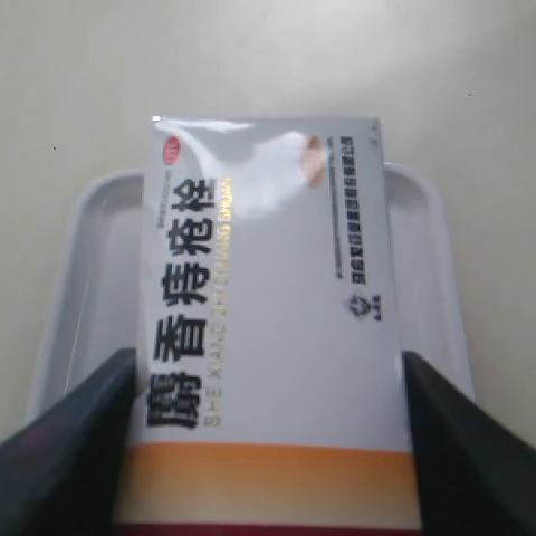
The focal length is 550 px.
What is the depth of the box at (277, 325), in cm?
10.4
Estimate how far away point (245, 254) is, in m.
0.107
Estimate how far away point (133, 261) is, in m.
0.286
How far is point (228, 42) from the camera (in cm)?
35.7
